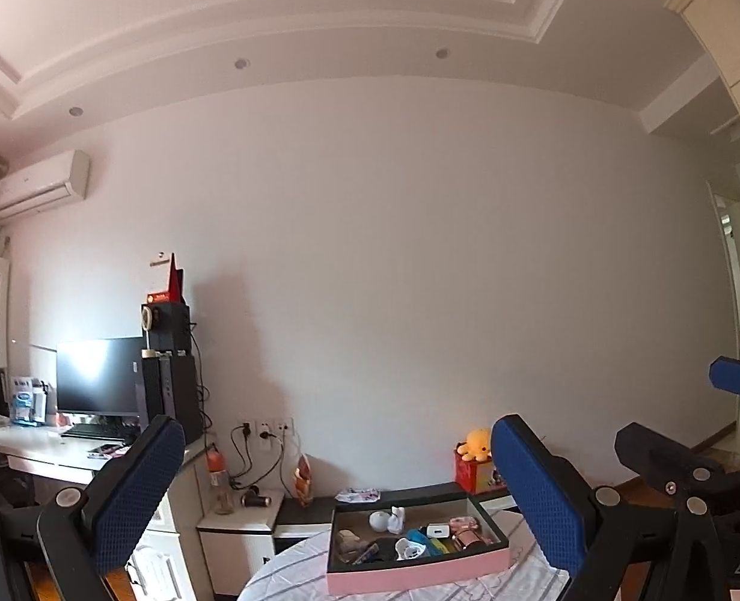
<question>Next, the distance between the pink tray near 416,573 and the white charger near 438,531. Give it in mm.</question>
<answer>136 millimetres</answer>
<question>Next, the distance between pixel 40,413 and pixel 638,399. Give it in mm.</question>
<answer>3478 millimetres</answer>
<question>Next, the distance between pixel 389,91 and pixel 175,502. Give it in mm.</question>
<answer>2256 millimetres</answer>
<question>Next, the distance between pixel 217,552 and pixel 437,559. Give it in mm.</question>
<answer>1119 millimetres</answer>
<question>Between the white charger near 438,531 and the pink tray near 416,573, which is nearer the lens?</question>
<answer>The pink tray</answer>
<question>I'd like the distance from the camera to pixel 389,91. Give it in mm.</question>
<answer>1910 millimetres</answer>
